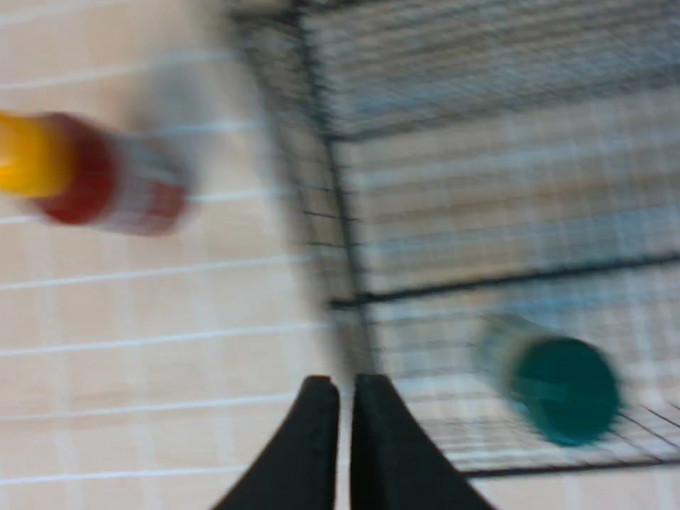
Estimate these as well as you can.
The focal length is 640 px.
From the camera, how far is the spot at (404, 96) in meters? 0.359 m
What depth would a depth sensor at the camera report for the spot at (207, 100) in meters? 0.370 m
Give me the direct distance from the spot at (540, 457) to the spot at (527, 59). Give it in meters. 0.217 m
